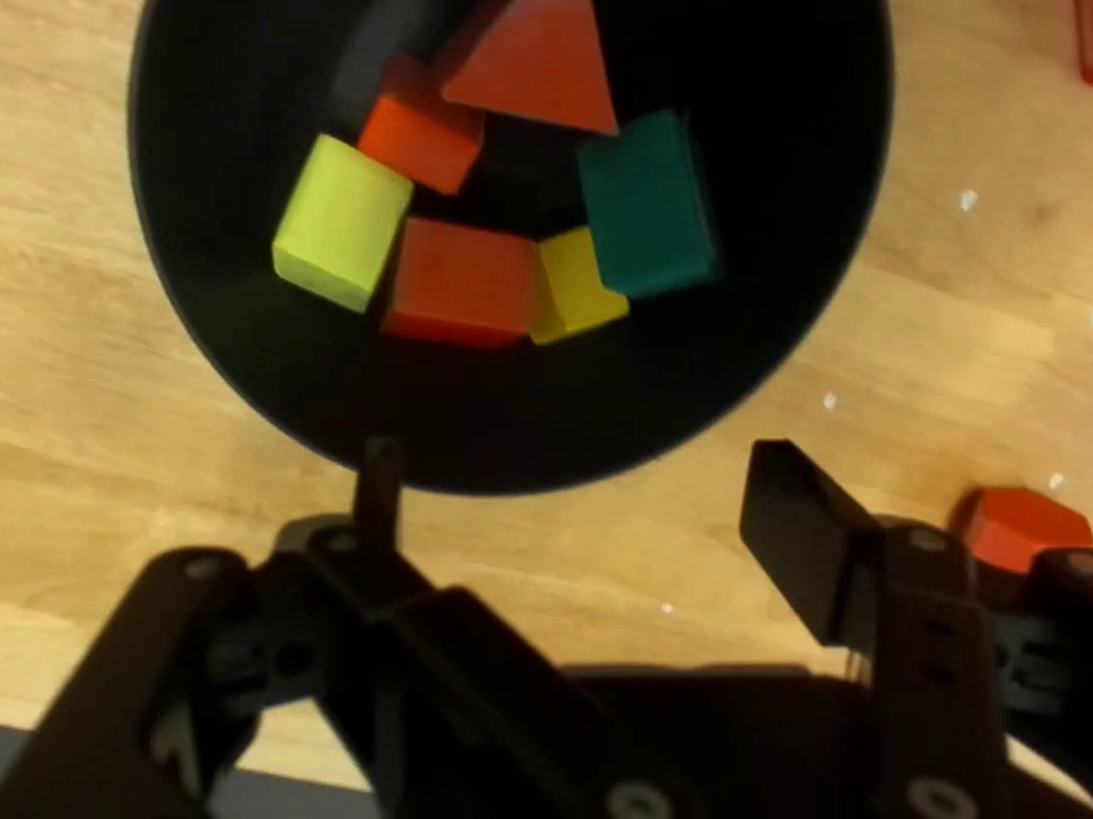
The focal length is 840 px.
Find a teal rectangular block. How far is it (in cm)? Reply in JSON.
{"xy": [639, 166], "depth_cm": 21.5}
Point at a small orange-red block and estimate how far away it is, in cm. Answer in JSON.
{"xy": [420, 138], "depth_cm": 21.1}
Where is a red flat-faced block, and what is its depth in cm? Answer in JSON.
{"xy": [461, 303], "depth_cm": 22.9}
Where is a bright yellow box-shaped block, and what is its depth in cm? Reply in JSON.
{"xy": [350, 195], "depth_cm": 22.0}
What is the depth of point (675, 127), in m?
0.210
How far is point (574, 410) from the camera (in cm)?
24.8
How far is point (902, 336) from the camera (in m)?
0.290
